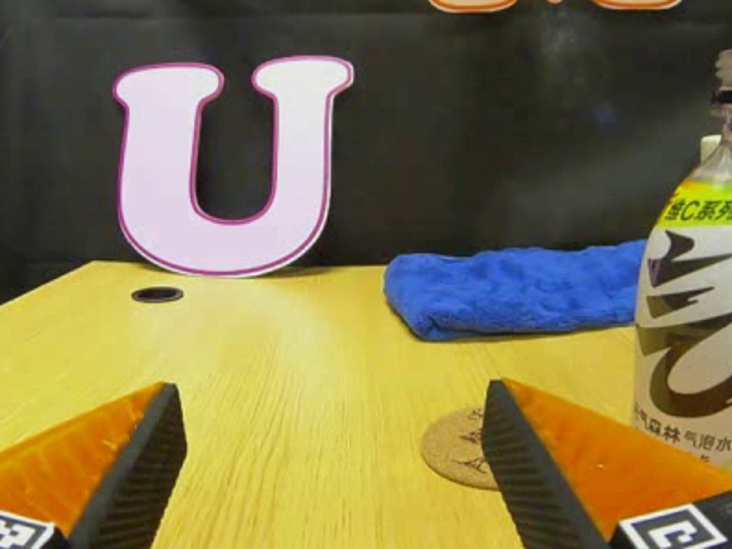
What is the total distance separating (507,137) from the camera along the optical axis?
0.68 m

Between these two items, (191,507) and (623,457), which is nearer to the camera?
(623,457)

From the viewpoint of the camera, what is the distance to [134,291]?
64.7 cm

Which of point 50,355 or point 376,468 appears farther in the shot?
point 50,355

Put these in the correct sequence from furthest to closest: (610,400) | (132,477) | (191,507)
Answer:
(610,400) → (191,507) → (132,477)

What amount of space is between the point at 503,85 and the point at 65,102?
1.805ft

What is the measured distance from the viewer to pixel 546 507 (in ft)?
0.35

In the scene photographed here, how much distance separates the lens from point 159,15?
2.037ft

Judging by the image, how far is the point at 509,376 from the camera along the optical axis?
1.424 feet

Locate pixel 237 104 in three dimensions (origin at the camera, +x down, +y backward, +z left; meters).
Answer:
(-0.227, -0.666, 0.155)

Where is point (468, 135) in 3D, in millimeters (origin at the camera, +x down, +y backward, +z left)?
(-184, -678, -124)

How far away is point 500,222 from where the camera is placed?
0.71m

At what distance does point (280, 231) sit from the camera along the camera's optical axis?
699mm

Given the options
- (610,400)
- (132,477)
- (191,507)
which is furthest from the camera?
(610,400)

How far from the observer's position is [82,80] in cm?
63.9

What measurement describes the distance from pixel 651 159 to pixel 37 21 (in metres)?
0.83

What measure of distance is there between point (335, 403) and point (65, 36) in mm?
597

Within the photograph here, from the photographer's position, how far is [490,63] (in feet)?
2.14

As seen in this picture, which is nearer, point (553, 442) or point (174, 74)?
point (553, 442)

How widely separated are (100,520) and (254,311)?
506mm

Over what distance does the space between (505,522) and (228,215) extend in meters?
0.55

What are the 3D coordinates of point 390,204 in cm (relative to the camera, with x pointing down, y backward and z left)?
(-9.4, -69.9, -3.0)

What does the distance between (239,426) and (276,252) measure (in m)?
0.37
